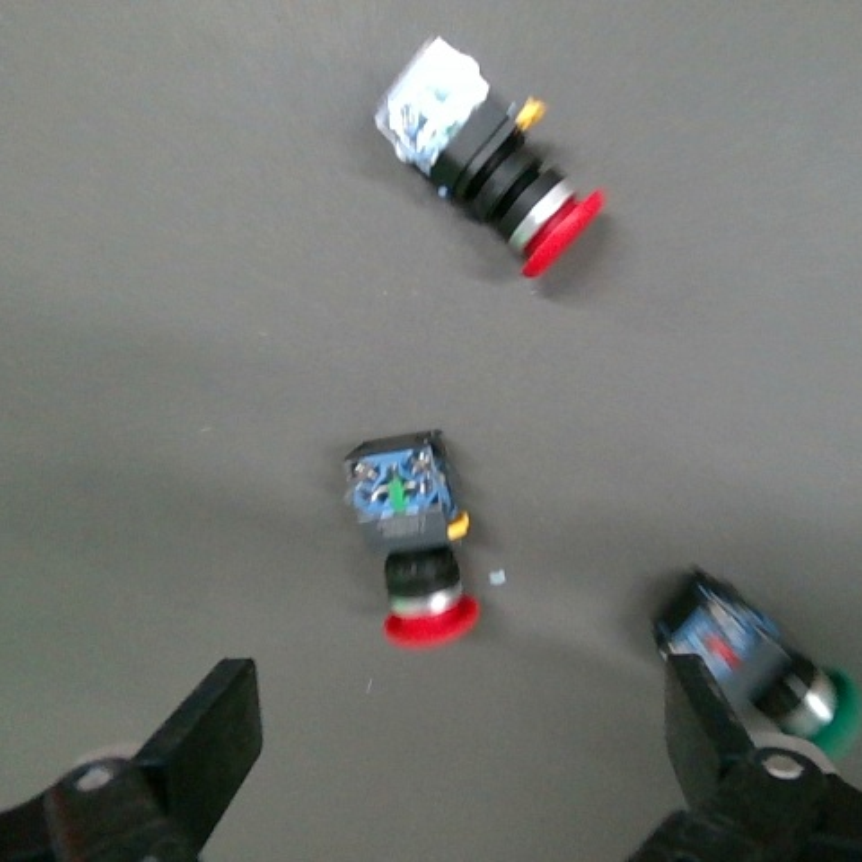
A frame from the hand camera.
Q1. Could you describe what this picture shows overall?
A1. Three push-button switches with mushroom-shaped caps lie scattered on a plain grey surface. Two have red caps and one, at the lower right, has a green cap. The black fingers of a gripper reach in from the bottom corners.

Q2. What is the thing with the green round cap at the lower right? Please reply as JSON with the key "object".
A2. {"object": "push-button switch"}

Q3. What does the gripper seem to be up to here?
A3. Probably picking up push-button switches

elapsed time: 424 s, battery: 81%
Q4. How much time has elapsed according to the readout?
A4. The elapsed time is 424 s.

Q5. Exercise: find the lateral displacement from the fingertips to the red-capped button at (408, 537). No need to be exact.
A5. From here, 3 centimetres to the left.

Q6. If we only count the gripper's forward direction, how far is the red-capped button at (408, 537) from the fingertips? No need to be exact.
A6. Approx. 10 centimetres.

